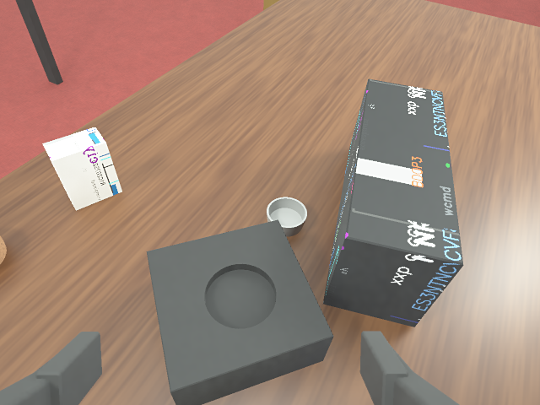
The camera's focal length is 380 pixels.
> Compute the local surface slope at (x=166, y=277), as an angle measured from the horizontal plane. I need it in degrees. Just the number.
0
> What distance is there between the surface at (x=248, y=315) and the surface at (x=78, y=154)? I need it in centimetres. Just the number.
16.3
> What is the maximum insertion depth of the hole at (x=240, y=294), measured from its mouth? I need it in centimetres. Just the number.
0.6
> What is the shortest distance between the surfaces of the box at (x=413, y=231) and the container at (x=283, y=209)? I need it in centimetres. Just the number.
2.4
